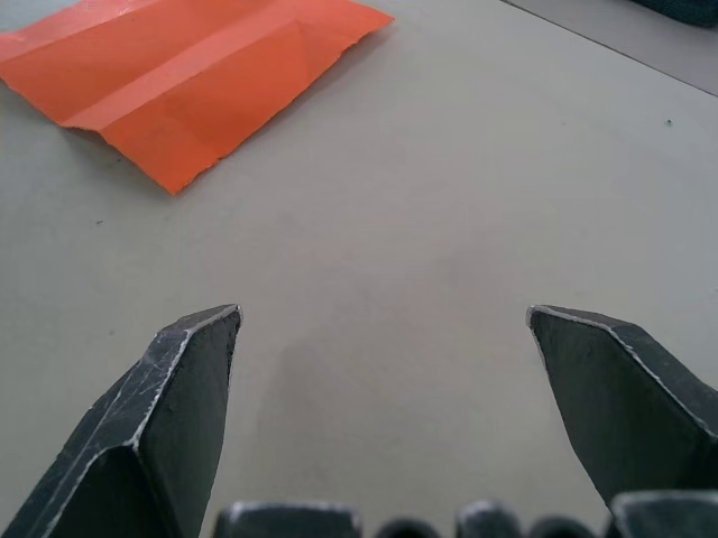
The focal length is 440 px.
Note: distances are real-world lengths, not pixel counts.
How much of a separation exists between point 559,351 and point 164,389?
0.075 meters

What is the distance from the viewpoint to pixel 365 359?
129mm

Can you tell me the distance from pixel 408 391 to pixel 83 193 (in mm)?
135

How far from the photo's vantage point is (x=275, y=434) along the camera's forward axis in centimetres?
11.5

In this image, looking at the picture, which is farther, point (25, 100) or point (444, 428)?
point (25, 100)

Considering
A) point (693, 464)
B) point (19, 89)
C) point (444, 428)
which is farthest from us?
point (19, 89)

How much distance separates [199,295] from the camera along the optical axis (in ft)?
0.449

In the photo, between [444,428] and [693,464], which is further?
[444,428]

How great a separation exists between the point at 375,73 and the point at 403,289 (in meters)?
0.123

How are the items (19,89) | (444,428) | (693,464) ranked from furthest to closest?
(19,89) → (444,428) → (693,464)

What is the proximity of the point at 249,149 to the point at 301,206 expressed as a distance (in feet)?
0.121

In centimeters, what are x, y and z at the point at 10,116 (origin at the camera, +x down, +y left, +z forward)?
(-6.2, 14.5, 18.0)

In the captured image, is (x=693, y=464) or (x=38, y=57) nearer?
(x=693, y=464)

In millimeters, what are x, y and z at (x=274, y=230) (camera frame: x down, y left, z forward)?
(-12, 30, 154)

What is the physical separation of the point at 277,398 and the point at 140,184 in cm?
9.8

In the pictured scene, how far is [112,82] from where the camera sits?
18.2 cm

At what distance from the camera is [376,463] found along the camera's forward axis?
113 millimetres

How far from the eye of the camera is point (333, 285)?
0.143 m

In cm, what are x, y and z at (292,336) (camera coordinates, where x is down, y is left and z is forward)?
(2.1, 2.0, 13.1)

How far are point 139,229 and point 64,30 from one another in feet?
0.385

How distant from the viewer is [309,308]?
0.137m

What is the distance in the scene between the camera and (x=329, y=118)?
0.625ft

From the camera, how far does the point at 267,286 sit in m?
0.140
